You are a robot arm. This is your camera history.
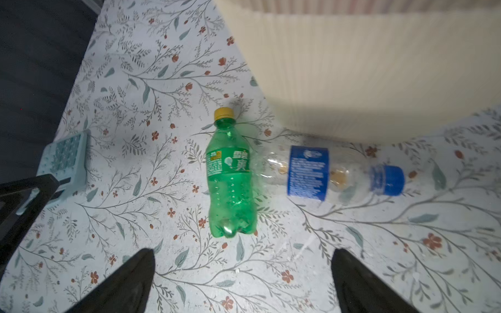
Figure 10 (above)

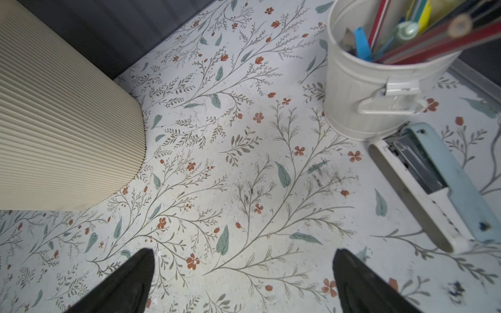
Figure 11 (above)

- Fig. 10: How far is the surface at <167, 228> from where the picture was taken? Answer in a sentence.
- Seen from the camera, the surface at <167, 228> lies at a depth of 29.3 centimeters.
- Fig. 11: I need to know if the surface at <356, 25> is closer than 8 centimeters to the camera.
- no
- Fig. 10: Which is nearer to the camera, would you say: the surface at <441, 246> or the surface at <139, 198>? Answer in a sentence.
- Between the surface at <441, 246> and the surface at <139, 198>, the one that comes first in depth is the surface at <441, 246>.
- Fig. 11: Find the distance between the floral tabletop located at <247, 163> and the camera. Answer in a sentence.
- The floral tabletop located at <247, 163> has a depth from the camera of 26.2 centimeters.
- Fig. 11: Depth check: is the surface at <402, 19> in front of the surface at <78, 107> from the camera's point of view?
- yes
